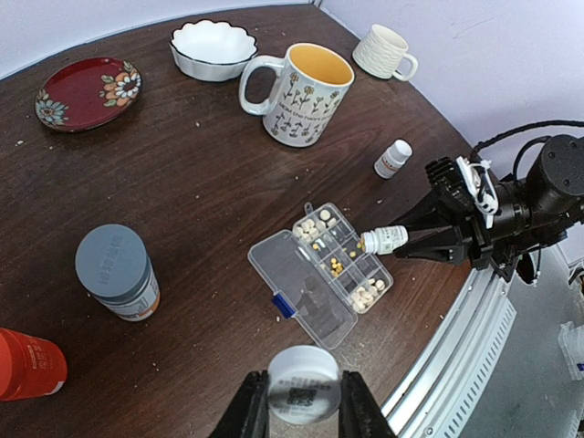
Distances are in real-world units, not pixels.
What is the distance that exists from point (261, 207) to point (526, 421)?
1.788 feet

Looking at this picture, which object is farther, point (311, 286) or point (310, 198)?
point (310, 198)

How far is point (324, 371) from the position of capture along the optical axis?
3.36 inches

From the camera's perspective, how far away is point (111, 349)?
235 mm

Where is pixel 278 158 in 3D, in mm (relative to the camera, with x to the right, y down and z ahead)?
(-29, -92, 399)

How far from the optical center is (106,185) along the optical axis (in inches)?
11.80

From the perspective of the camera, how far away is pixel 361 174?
1.440ft

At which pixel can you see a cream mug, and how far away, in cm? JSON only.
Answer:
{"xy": [383, 51], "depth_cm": 53.4}

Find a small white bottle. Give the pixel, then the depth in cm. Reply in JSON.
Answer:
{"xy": [392, 158], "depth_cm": 41.8}

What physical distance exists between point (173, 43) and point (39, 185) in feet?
0.91

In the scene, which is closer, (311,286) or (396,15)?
(311,286)

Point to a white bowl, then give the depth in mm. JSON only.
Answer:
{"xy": [212, 48], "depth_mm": 445}

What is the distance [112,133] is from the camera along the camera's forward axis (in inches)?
12.94

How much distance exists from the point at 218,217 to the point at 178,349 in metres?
0.15

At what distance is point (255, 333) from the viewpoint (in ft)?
0.96

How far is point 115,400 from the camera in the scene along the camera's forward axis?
216mm

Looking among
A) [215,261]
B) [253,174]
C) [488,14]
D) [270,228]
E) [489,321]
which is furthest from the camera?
[488,14]

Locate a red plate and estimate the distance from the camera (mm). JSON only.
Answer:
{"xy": [87, 91], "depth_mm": 331}

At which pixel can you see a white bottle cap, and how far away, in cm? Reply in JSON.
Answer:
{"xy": [304, 390], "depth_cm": 8.3}

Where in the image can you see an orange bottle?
[28, 365]

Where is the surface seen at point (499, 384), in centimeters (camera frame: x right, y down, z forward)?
(30.4, 23.9, 35.9)

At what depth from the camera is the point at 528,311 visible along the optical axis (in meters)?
0.45

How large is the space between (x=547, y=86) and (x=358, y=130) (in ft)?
1.49
